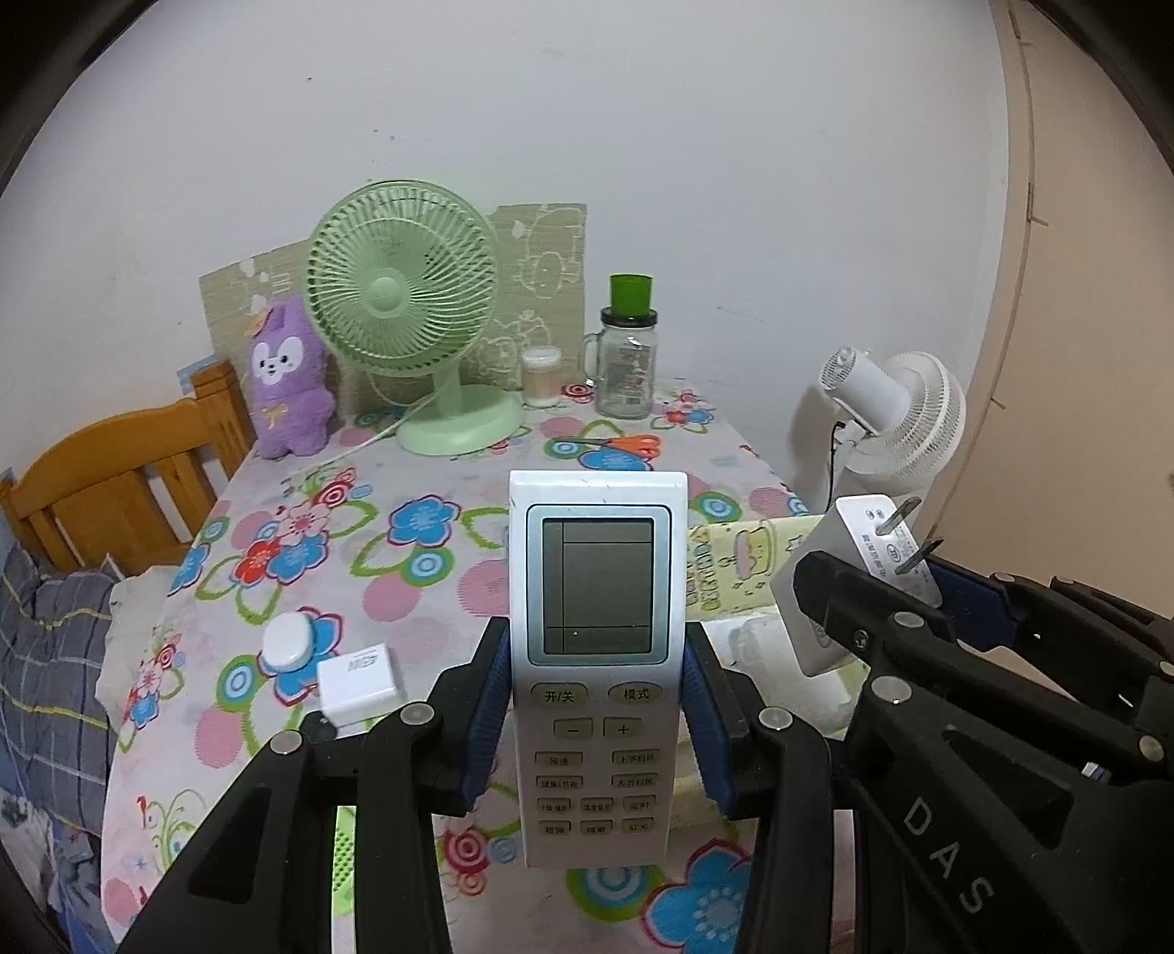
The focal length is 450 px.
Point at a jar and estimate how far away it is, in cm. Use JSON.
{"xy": [544, 359], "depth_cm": 57.8}
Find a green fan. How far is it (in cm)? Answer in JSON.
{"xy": [401, 266], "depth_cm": 34.1}
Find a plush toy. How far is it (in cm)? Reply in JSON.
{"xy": [291, 398], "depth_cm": 48.3}
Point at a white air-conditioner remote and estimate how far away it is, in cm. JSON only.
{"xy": [596, 544], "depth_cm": 10.6}
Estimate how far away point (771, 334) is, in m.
0.71
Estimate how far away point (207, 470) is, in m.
0.58
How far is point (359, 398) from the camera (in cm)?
61.1
